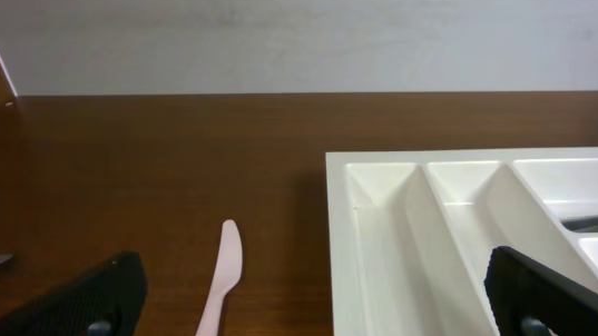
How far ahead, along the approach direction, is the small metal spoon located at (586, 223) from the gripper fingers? 20.4 cm forward.
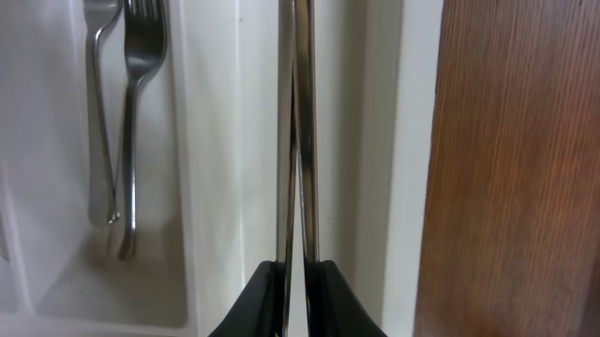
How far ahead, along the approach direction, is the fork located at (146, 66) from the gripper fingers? 12.0 cm forward.
